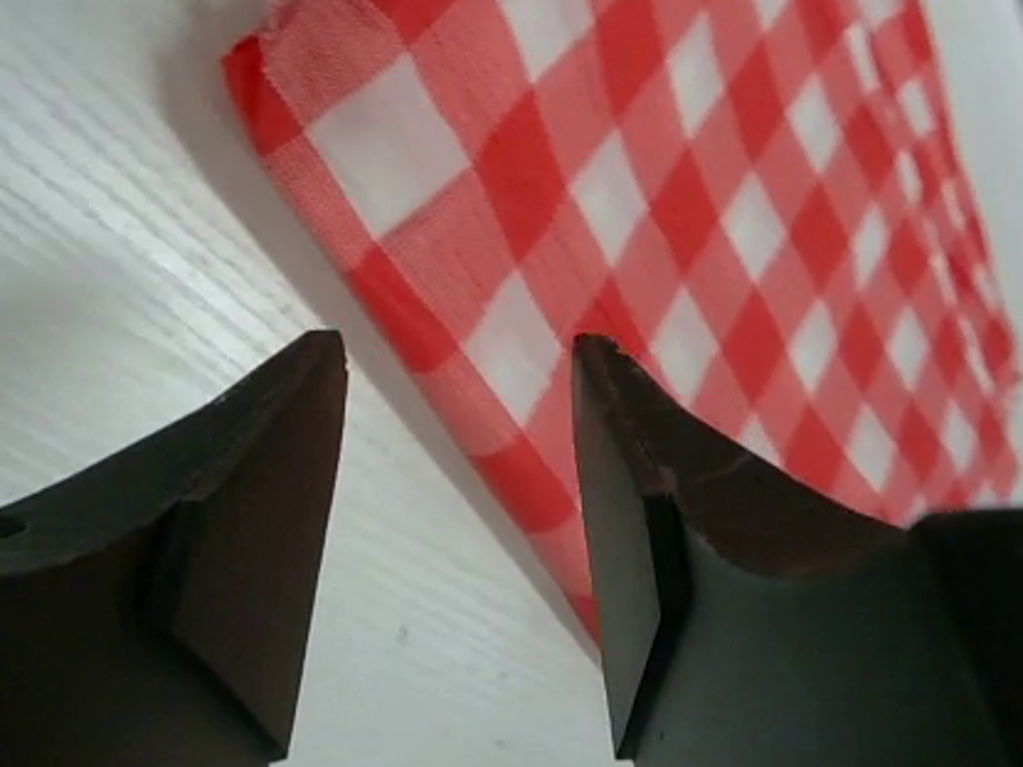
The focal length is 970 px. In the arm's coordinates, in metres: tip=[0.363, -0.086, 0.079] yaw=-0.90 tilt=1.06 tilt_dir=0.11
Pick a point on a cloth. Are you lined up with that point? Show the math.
Cloth: pixel (615, 90)
Going straight down, the gripper lands at: (234, 313)
Offset right in the image ≈ 0.097 m
Offset up in the image ≈ 0.050 m
Image right, in the arm's axes = (cos(yaw), sin(yaw)) = (cos(-0.90), sin(-0.90)) = (0.622, -0.783)
Image up, in the arm's axes = (-sin(yaw), cos(yaw)) = (0.783, 0.622)
Move = offset right × image right + offset up × image up = 0.097 × (0.622, -0.783) + 0.050 × (0.783, 0.622) = (0.099, -0.045) m
Goal = tip + move = (0.363, -0.086) + (0.099, -0.045) = (0.462, -0.131) m
Distance to move = √(0.099² + (-0.045)²) = 0.109 m
Lined up (within 0.02 m)? 0.109 ≥ 0.02, so no
